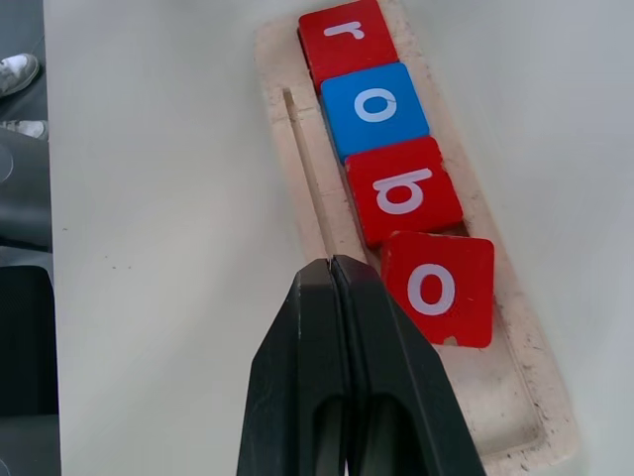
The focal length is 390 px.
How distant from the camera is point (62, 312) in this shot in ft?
0.507

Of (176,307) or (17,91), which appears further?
(17,91)

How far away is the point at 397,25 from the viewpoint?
6.12 inches

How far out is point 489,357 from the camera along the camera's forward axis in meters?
0.119

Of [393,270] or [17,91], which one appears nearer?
[393,270]

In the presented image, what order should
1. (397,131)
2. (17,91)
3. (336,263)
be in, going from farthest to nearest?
1. (17,91)
2. (397,131)
3. (336,263)

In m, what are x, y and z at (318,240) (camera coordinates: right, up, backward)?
(0.003, -0.001, -0.134)

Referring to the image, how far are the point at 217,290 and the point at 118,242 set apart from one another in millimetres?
48

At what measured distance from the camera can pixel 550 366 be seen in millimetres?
116

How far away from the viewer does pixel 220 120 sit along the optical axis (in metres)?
0.162

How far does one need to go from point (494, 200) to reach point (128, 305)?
0.456 ft

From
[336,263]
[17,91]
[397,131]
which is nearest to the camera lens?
[336,263]

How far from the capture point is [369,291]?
7.4cm

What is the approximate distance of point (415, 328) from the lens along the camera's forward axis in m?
0.070

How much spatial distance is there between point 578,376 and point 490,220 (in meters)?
0.053

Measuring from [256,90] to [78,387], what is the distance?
0.440ft

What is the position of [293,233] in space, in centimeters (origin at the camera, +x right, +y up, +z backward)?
(-0.6, 0.2, -14.3)

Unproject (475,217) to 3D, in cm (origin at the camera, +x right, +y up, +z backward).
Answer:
(5.4, 0.7, -12.9)

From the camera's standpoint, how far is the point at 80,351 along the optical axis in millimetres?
148

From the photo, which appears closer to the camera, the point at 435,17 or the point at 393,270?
the point at 393,270

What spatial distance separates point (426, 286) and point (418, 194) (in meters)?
0.032

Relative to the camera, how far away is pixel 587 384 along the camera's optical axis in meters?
0.113

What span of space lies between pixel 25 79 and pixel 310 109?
1263mm
